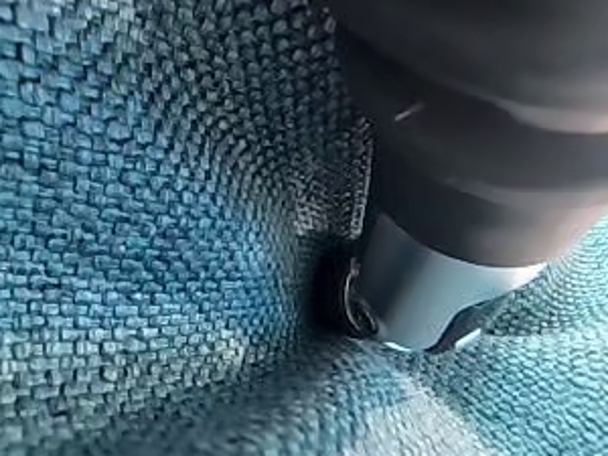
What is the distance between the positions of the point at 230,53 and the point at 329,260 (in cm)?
3.9

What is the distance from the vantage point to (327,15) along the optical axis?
7.5 cm

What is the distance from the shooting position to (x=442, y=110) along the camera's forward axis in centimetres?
6.9

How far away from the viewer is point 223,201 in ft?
0.253

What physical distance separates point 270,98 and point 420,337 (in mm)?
41

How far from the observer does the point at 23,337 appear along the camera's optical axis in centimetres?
6.6

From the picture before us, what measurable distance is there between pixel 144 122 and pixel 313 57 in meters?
0.023

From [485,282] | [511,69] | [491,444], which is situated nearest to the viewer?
[511,69]

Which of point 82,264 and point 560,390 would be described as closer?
point 82,264

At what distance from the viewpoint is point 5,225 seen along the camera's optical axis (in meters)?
0.063

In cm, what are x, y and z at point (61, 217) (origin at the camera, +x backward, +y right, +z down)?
(-6.5, -2.6, -0.1)

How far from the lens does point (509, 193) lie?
0.237ft

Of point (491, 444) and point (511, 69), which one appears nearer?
point (511, 69)

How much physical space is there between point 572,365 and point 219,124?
0.249ft

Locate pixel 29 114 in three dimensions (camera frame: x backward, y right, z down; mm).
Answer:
(-61, -28, -12)

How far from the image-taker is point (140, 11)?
0.064 m

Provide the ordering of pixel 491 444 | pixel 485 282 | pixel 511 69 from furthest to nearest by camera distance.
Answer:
pixel 491 444, pixel 485 282, pixel 511 69

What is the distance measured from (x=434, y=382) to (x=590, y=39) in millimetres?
65

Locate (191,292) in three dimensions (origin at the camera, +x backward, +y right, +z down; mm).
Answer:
(-79, -14, 8)

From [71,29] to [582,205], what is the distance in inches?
2.21

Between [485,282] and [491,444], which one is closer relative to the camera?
[485,282]

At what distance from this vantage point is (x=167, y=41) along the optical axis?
0.065 m

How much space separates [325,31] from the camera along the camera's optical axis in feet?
0.251
